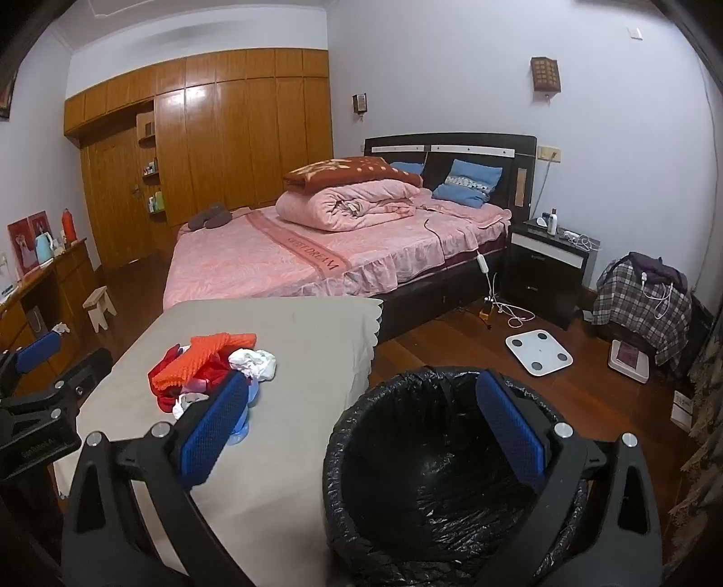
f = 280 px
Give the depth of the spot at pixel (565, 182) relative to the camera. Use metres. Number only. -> 1.26
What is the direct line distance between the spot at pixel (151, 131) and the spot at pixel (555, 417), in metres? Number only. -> 3.95
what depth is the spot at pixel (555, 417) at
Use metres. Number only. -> 0.29
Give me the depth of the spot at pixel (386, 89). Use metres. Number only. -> 2.23
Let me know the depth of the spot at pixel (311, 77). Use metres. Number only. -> 2.77
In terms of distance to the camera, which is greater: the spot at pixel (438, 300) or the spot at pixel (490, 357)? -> spot at pixel (438, 300)
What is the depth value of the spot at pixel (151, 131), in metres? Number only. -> 2.11
